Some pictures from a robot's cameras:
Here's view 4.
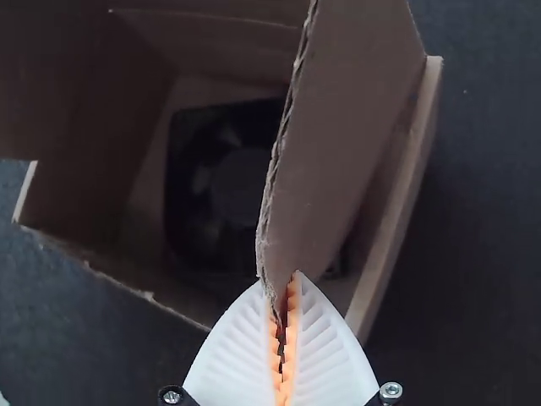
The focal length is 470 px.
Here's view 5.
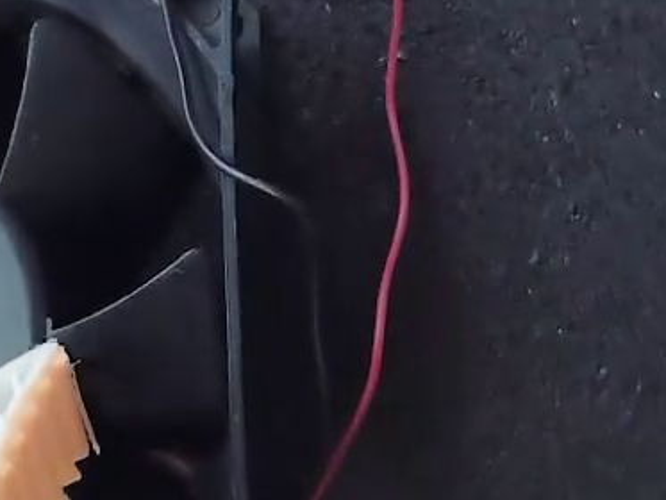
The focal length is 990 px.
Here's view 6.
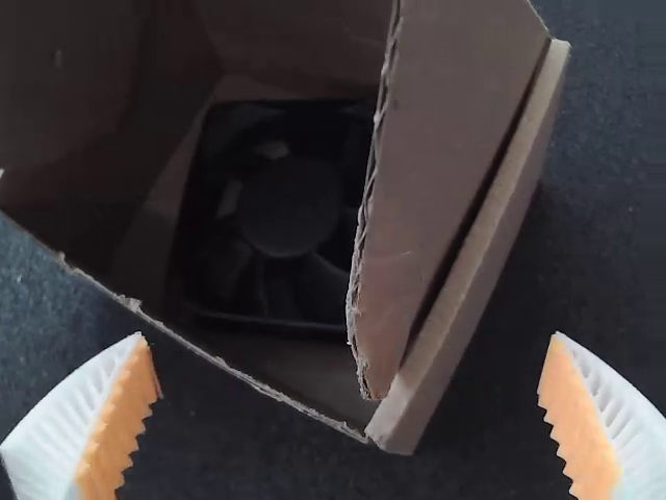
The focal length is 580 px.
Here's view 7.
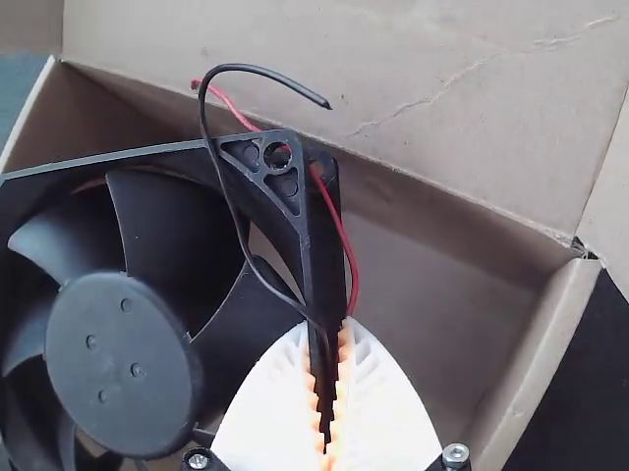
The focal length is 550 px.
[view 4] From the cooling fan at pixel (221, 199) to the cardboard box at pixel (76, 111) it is 0.100 m.
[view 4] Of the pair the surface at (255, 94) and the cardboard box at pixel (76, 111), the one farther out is the surface at (255, 94).
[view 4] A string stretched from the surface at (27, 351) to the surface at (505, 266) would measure 0.318 m.
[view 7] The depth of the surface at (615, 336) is 0.170 m.
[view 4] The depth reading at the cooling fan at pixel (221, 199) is 0.270 m.
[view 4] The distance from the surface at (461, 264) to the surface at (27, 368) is 0.296 m.
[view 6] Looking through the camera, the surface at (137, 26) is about 0.215 m away.
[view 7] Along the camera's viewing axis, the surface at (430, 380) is 0.189 m out.
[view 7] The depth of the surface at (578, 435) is 0.168 m.
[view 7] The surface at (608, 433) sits 0.163 m from the camera.
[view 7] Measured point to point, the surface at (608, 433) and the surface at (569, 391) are 0.026 m apart.
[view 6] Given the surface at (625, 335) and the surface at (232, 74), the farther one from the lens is the surface at (232, 74).
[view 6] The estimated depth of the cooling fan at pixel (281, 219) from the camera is 0.220 m.
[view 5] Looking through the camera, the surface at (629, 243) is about 0.142 m away.
